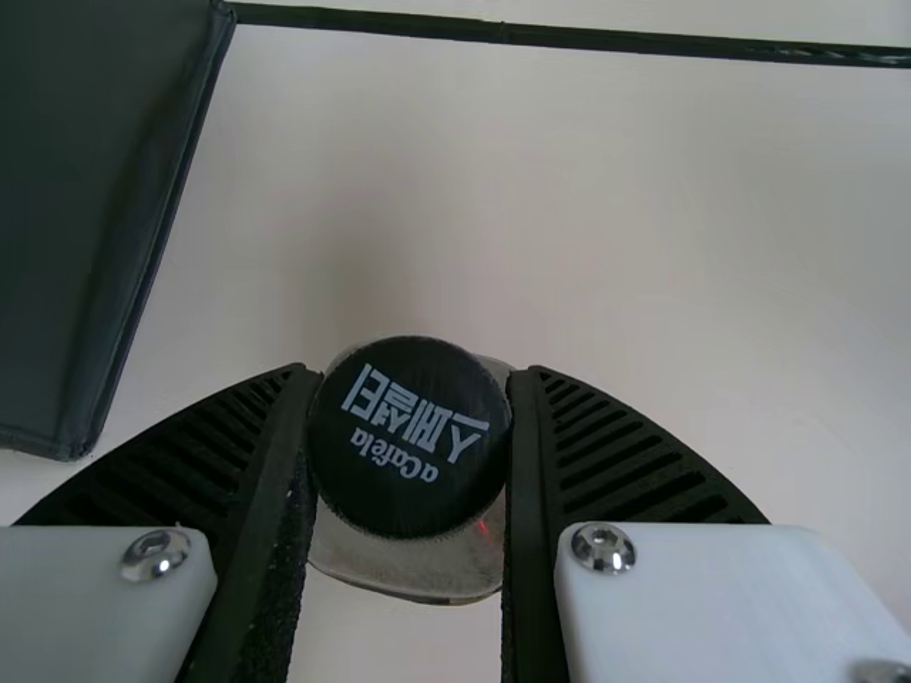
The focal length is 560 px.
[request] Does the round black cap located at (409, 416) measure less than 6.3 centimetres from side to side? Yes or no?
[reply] yes
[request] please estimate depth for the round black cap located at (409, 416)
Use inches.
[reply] Looks like 4.1 inches.
